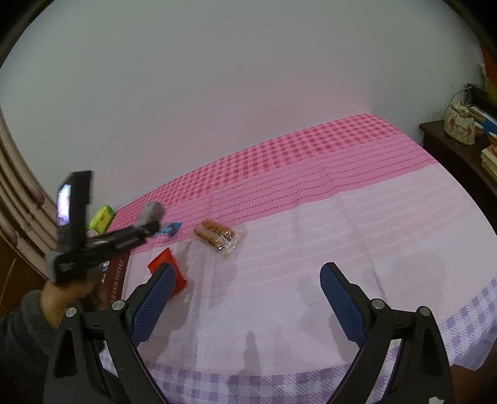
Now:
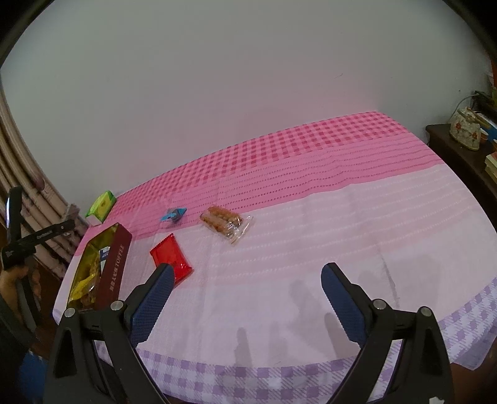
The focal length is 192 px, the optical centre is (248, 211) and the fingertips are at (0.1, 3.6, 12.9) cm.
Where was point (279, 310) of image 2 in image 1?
[271, 319]
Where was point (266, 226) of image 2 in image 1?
[256, 238]
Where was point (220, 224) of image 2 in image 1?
[212, 238]
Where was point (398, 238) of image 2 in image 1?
[389, 244]
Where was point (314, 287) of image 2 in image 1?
[305, 296]
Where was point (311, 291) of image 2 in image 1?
[302, 300]
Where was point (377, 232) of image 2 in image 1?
[368, 239]
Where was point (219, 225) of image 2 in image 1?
[211, 239]
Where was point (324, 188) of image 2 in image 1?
[313, 198]
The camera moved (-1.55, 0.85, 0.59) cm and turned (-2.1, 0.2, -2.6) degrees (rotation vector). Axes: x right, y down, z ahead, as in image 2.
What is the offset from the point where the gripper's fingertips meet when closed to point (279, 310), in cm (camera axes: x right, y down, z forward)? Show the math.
Match in image 1: (271, 319)
Lens distortion: too large to triangulate
Depth ≈ 19.5 cm
Right of the camera ≈ 3.5 cm
Down from the camera ≈ 11.3 cm
From the fingertips = (right, down, depth) − fingertips = (3.5, 11.3, 19.5) − (0.1, 3.6, 12.9) = (3.4, 7.7, 6.6) cm
Would closing now pinch that exact spot? no
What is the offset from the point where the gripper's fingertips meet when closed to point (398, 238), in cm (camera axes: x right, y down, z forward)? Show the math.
Match in image 1: (389, 244)
Lens distortion: too large to triangulate
Depth ≈ 19.0 cm
Right of the camera ≈ 19.4 cm
Down from the camera ≈ 3.5 cm
From the fingertips = (right, down, depth) − fingertips = (19.4, 3.5, 19.0) − (0.1, 3.6, 12.9) = (19.3, -0.1, 6.1) cm
Would closing now pinch that exact spot? no
